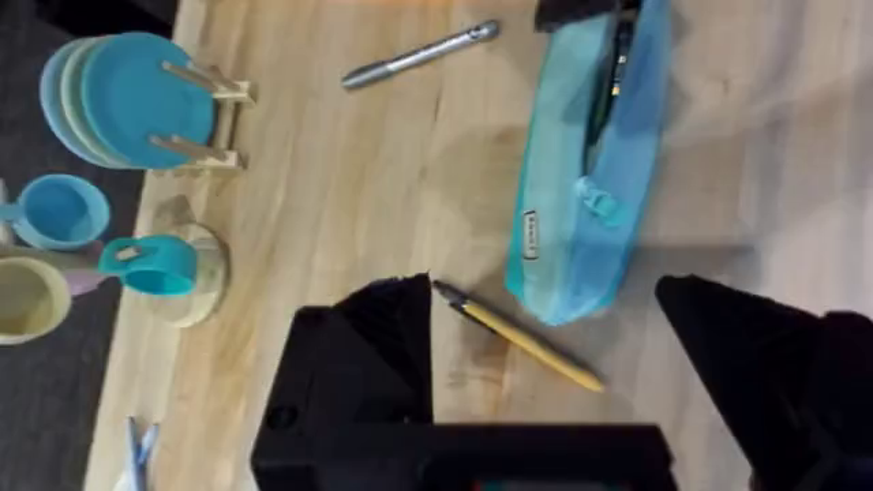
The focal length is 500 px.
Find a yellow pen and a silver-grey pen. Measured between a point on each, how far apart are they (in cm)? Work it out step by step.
Yellow pen: pixel (461, 304), depth ~ 38.2 cm
Silver-grey pen: pixel (374, 72), depth ~ 43.0 cm
Difference across the image ~ 20.9 cm
Depth difference = 43.0 - 38.2 = 4.8 cm
Distance = sqrt(difference across the image**2 + depth difference**2) = sqrt(20.9**2 + 4.8**2) = 21.4 cm
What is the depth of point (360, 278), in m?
0.424
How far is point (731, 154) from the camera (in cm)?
33.7
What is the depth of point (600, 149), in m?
0.270
